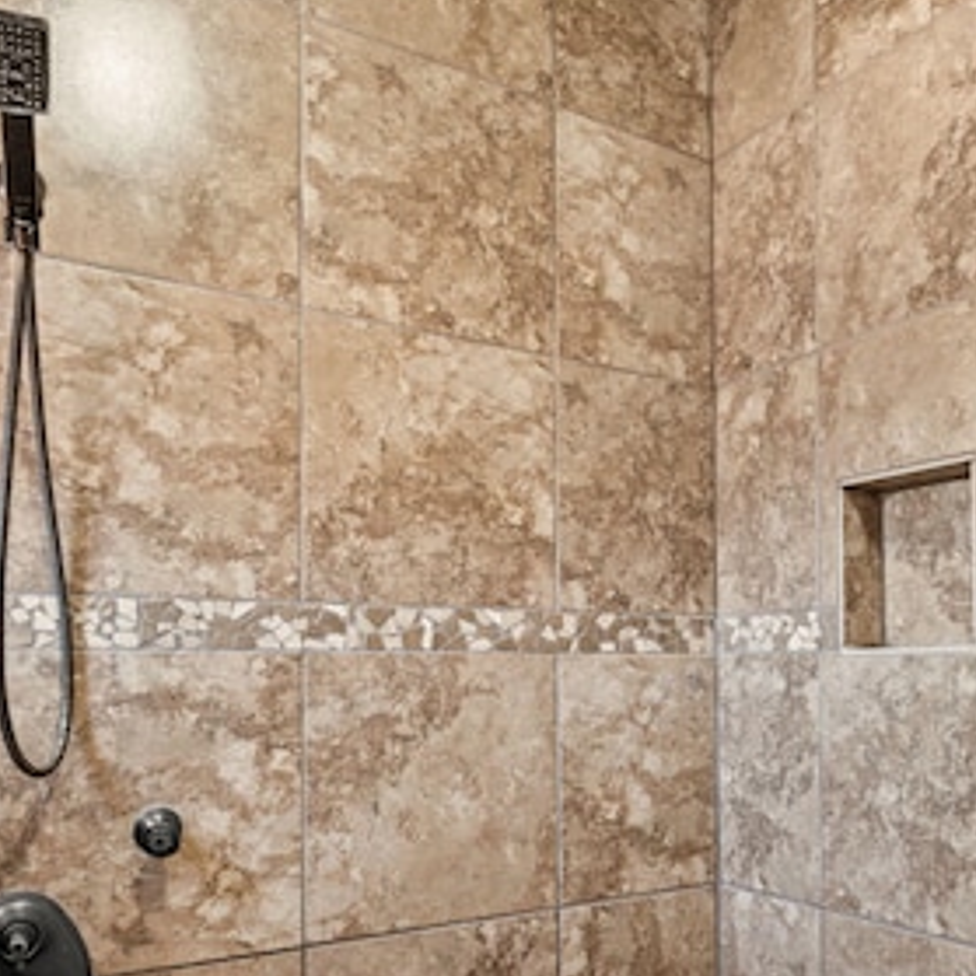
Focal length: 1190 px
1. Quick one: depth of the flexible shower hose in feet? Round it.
4 feet
